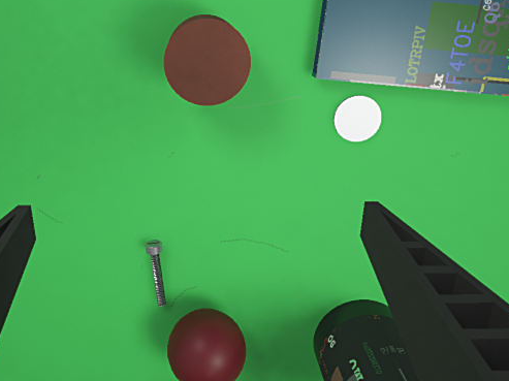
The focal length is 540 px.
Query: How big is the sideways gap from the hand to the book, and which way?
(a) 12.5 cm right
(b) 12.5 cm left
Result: a
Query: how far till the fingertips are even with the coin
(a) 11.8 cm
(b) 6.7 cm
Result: a
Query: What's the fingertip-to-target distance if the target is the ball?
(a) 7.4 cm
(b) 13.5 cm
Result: b
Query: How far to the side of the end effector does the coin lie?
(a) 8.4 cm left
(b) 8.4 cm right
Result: b
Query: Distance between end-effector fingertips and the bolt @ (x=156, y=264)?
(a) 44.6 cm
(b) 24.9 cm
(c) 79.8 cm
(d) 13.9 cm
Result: d
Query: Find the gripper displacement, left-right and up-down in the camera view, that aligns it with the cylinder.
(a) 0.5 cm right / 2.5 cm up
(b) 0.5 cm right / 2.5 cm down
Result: a
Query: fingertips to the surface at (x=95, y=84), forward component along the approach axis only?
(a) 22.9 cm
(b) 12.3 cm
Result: b
